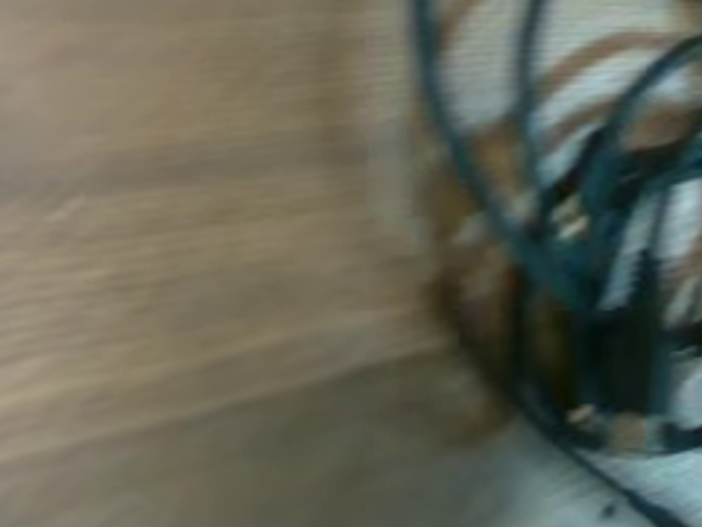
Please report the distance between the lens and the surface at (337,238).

23.8 cm

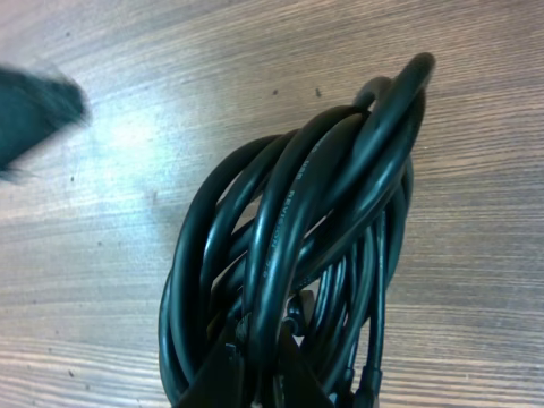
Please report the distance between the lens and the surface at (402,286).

24.9 cm

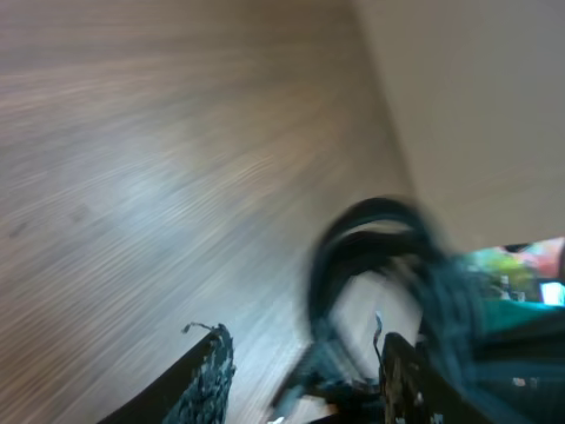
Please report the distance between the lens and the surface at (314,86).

50.9 cm

